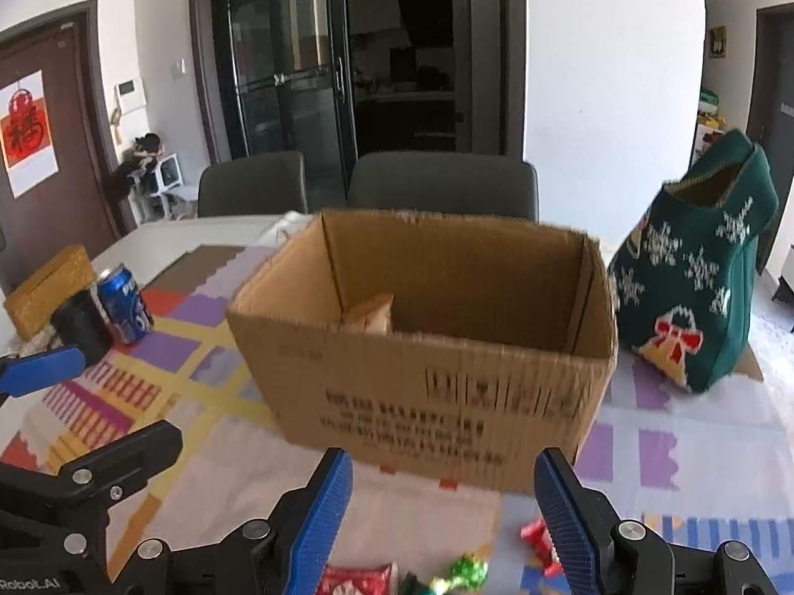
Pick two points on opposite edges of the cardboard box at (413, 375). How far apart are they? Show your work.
True size ≈ 20.0 cm
Edge pixels: (396, 467), (444, 216)
Apparent size = √((444 − 396)² + (467 − 216)²) = 256 px
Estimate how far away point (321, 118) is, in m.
1.439
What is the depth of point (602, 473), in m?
0.287
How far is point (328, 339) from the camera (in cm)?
20.2
